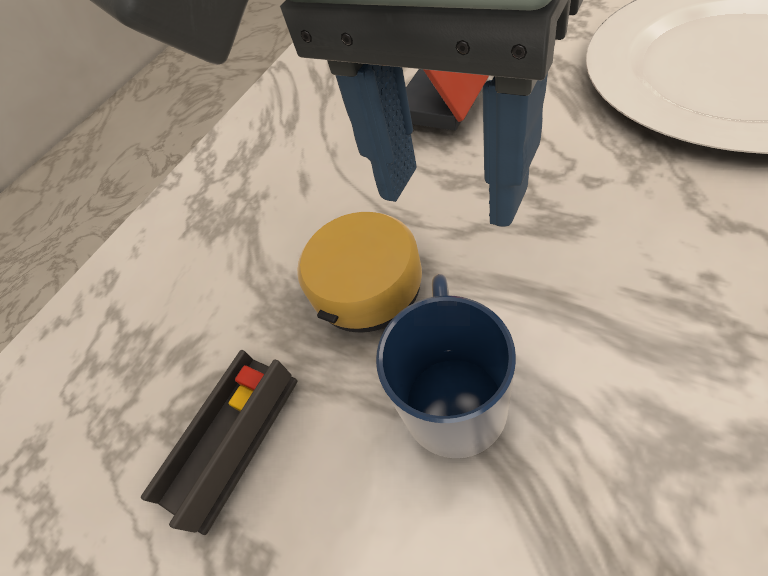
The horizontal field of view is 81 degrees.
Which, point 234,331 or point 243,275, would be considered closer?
point 234,331

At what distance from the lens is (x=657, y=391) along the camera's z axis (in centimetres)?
32.8

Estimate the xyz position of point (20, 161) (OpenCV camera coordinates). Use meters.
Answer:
(-1.708, -0.594, 2.123)

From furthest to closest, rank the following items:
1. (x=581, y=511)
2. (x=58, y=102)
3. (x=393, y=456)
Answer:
(x=58, y=102), (x=393, y=456), (x=581, y=511)

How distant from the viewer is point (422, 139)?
0.532 metres

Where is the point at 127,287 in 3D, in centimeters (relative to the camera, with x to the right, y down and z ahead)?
(-28.0, -0.1, 49.4)

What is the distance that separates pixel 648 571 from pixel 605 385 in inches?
4.64

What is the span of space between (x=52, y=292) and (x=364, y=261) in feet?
5.732

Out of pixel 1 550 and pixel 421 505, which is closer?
pixel 421 505

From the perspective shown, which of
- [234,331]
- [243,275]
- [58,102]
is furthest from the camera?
[58,102]

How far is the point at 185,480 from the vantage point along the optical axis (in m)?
0.352

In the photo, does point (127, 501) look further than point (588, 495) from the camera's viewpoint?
Yes

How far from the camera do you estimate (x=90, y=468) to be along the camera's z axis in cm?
38.4

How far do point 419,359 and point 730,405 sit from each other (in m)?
0.218

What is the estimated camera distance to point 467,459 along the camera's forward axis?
1.077 feet

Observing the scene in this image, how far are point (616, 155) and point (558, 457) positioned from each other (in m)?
0.312

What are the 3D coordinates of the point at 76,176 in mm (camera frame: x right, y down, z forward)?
(-1389, -504, 2041)

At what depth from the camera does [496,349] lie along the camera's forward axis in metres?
0.305

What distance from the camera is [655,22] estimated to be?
21.46 inches

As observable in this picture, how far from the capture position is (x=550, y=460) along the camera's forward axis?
0.317 meters

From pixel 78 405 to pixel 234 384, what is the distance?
0.537ft

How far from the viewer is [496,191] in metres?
0.201

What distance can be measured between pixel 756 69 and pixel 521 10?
525 mm
